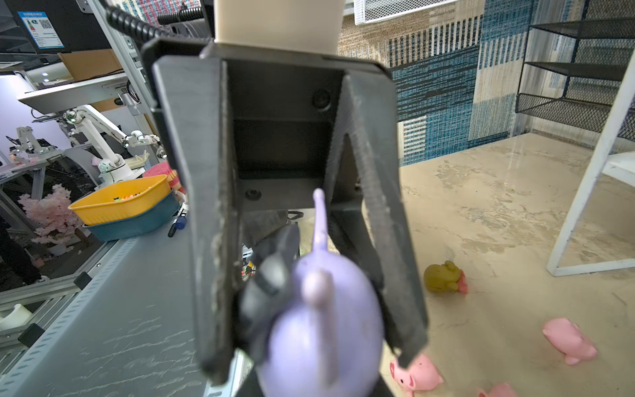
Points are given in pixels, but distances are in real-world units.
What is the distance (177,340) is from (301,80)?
1.411 ft

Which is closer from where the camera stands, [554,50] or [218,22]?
[218,22]

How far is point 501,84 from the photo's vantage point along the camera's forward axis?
649 mm

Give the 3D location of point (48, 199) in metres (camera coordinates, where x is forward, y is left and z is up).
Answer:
(2.094, 2.490, -0.037)

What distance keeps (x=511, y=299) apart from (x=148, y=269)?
26.94 inches

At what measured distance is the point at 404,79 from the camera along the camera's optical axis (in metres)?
0.622

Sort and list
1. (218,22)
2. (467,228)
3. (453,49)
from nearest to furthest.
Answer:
(218,22)
(467,228)
(453,49)

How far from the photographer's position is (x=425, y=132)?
2.274 ft

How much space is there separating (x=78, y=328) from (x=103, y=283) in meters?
0.111

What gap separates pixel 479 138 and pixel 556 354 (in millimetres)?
642

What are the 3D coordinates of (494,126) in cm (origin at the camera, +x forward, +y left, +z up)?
(70.6, -56.9, 20.3)

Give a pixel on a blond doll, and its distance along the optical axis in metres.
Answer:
(442, 276), 0.311 metres

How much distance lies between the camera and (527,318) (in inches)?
10.84

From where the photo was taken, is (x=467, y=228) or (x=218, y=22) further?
(x=467, y=228)

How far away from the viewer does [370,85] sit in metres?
0.080

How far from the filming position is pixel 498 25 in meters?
0.581

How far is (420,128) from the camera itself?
0.686 m

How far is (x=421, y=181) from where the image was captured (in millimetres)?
569
